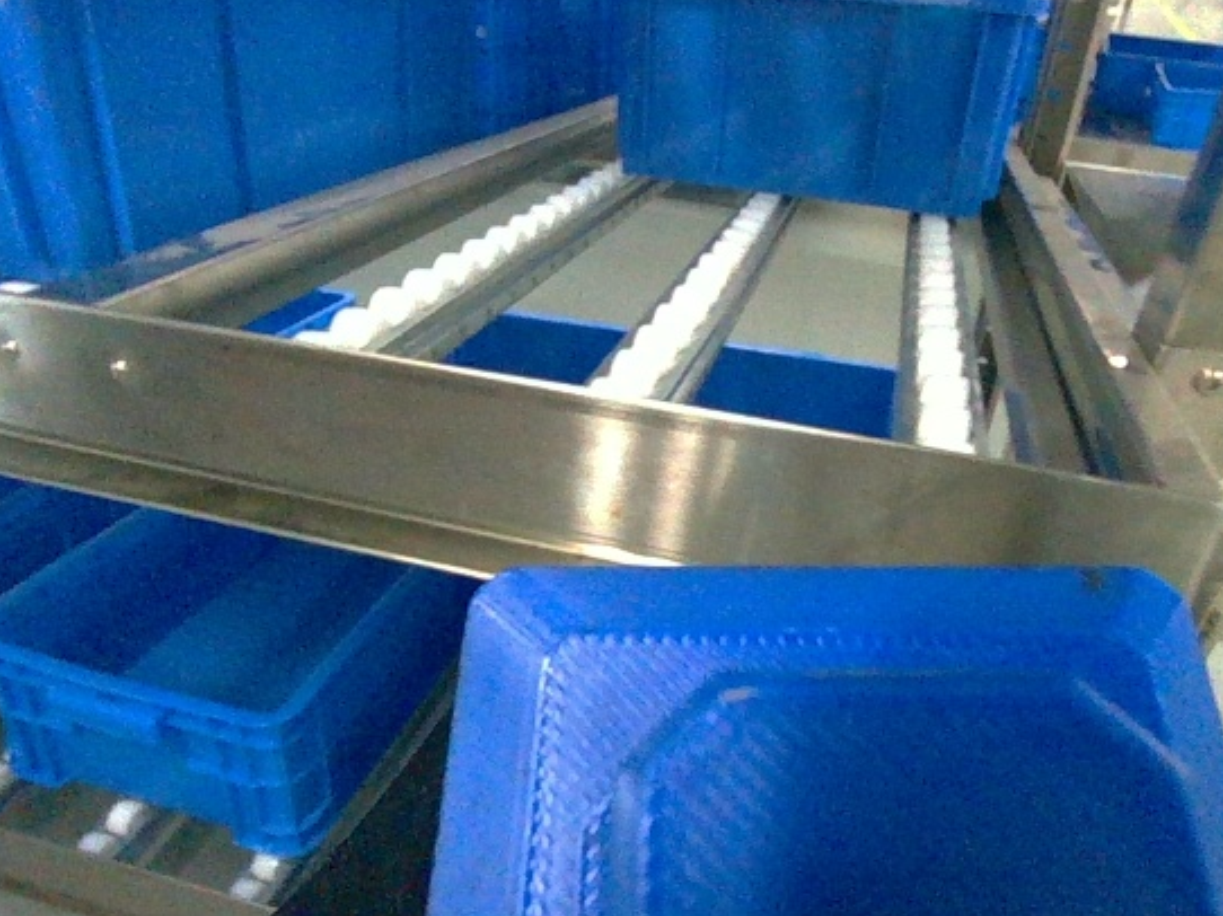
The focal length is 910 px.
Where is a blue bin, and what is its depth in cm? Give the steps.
Position in the image: (822, 57)
Edges: (628, 46), (1025, 46)
Size in pixels = 1025 - 628 = 397 px
Actual size ~ 31.2 cm
Distance = focal length * actual size / size in pixels = 910 * 31.2 / 397 = 71.5 cm
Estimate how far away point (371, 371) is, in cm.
34.4
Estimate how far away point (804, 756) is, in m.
0.07
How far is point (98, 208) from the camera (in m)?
0.45
